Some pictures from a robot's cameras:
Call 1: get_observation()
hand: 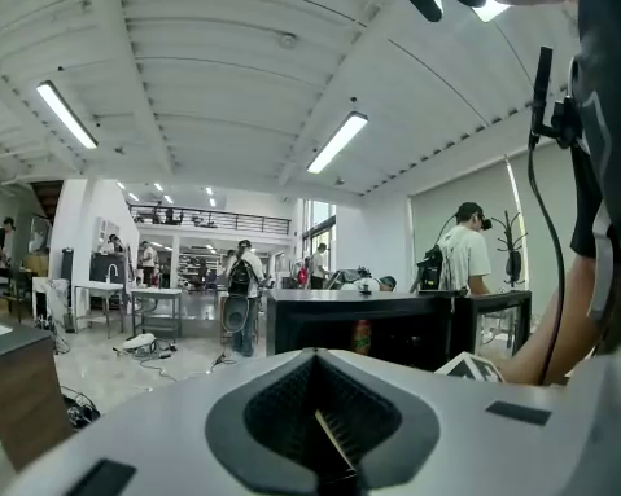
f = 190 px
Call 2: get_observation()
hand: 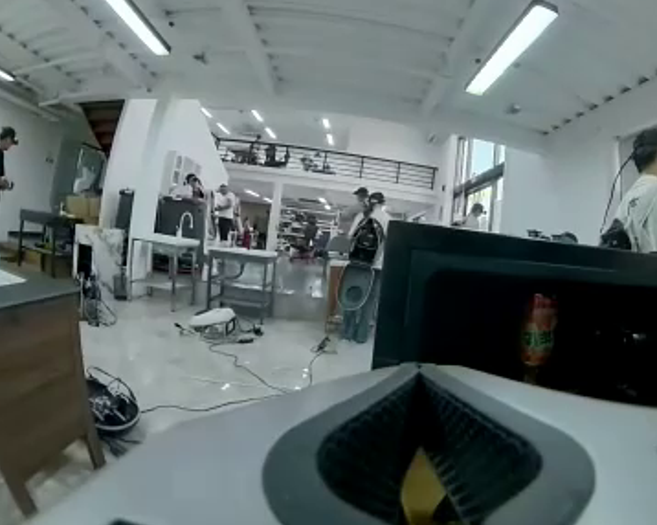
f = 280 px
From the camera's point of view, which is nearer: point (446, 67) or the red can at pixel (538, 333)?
The red can at pixel (538, 333)

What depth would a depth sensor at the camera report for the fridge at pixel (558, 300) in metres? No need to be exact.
Around 0.3 m

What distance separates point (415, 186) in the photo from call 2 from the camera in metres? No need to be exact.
Around 4.2 m

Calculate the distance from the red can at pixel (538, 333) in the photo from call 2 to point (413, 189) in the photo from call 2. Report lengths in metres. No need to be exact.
Around 4.3 m

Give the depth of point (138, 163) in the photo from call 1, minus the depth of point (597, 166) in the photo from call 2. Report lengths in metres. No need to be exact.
0.6 m

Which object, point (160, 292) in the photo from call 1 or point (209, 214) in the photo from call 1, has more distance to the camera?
Point (209, 214) in the photo from call 1

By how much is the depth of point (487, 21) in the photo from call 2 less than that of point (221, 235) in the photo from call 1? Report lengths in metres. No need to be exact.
2.9 m

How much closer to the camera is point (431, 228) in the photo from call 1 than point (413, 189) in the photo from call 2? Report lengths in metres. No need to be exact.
1.4 m

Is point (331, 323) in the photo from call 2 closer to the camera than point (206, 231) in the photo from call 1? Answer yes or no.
Yes

